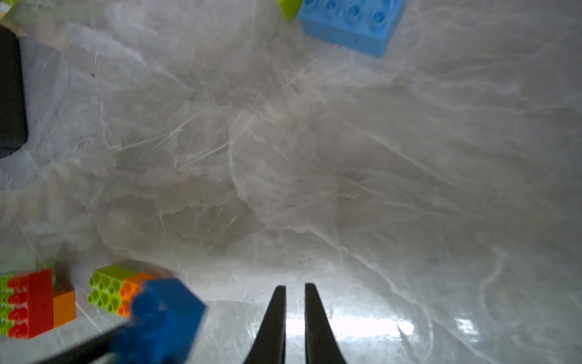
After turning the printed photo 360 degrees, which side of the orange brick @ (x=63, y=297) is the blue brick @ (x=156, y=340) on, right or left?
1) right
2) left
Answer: 1) right
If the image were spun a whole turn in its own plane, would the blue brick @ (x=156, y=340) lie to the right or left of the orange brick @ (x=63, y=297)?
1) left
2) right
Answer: 2) right
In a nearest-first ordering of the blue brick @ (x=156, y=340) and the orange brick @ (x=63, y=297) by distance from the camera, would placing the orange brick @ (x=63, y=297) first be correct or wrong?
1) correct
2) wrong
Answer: 2) wrong
